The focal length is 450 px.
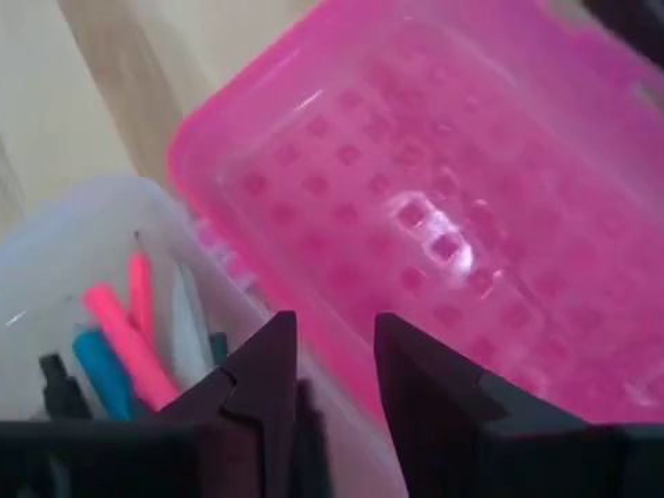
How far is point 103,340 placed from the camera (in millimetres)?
140

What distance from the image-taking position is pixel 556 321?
6.73 inches

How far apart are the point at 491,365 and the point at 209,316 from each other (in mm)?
101

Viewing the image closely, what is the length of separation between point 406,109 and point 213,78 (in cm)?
8.5

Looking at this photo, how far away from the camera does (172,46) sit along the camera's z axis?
0.651 feet

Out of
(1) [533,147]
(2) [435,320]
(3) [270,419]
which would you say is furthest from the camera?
(1) [533,147]

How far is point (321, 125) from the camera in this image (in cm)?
18.6

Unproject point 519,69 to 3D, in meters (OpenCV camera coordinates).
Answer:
(0.074, -0.071, 0.184)

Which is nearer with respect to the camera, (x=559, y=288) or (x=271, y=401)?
(x=271, y=401)

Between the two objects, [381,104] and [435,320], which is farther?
[381,104]

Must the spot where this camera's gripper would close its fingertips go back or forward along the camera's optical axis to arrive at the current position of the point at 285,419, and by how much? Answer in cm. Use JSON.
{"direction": "back", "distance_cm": 3.0}

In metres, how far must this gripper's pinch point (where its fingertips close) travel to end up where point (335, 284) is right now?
0.058

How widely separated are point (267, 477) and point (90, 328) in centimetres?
11.7

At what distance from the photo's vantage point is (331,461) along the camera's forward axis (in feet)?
0.414

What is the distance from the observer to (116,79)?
0.189 meters

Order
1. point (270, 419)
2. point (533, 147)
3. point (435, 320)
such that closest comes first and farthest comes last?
point (270, 419) < point (435, 320) < point (533, 147)

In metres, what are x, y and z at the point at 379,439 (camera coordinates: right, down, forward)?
(0.013, 0.053, 0.125)

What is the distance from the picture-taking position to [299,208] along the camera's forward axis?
174 mm

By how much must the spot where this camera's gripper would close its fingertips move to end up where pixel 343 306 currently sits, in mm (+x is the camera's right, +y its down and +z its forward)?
(3, 2, 55)

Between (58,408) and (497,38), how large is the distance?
0.209m

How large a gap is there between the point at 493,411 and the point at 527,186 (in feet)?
0.477

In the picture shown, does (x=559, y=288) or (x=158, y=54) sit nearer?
(x=559, y=288)

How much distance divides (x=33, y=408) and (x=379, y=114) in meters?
0.172

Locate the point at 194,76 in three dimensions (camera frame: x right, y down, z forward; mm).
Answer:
(-61, -76, 195)

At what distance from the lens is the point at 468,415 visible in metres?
0.062

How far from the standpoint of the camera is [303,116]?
18.2 cm

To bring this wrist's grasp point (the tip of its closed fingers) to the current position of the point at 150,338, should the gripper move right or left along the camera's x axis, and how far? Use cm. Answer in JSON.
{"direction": "left", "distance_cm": 6.2}
